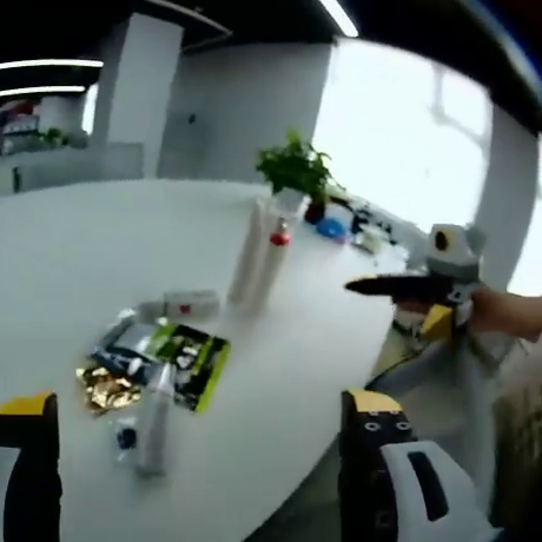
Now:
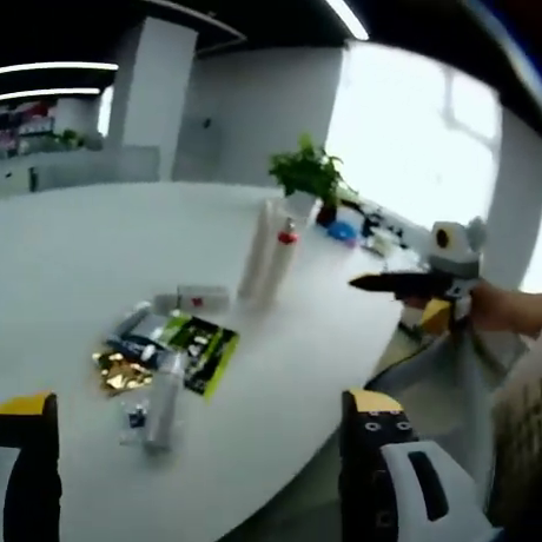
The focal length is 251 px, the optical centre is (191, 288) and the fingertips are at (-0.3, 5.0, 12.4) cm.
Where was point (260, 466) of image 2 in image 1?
[260, 481]
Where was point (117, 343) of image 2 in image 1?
[101, 356]
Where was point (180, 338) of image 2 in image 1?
[168, 350]
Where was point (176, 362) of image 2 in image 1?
[163, 378]
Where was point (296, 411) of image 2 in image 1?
[294, 421]
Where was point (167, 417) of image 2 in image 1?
[158, 439]
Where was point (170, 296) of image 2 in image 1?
[156, 303]
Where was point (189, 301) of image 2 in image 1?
[176, 308]
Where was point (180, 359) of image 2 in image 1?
[169, 374]
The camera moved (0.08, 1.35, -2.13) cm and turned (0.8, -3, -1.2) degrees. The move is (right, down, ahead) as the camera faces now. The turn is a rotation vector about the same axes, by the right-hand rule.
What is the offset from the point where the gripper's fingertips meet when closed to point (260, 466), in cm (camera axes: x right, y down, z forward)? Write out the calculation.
In image 1: (260, 481)
Lens distortion: too large to triangulate
Estimated depth ~ 19.8 cm
Right of the camera ~ 7.0 cm
Down from the camera ~ 17.8 cm
From the fingertips = (right, down, depth) - fingertips = (7.0, 17.8, 19.8) - (-0.3, 5.0, 12.4) = (7.3, 12.8, 7.4) cm
Between the fingers? no
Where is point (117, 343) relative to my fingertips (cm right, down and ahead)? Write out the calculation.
In image 1: (101, 356)
Lens distortion: too large to triangulate
Estimated depth ~ 30.3 cm
Right of the camera ~ -9.4 cm
Down from the camera ~ 6.9 cm
From the fingertips = (right, down, depth) - fingertips = (-9.4, 6.9, 30.3) - (-0.3, 5.0, 12.4) = (-9.1, 1.9, 17.9) cm
Between the fingers? no
